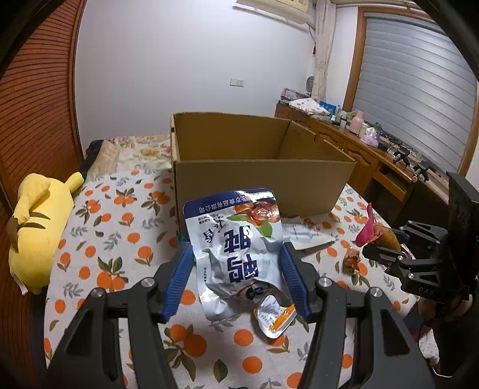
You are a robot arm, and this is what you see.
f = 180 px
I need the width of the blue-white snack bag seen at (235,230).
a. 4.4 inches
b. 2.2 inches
b
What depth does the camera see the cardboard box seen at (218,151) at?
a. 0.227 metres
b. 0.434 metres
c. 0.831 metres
b
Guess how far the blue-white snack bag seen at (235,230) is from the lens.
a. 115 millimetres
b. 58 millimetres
a
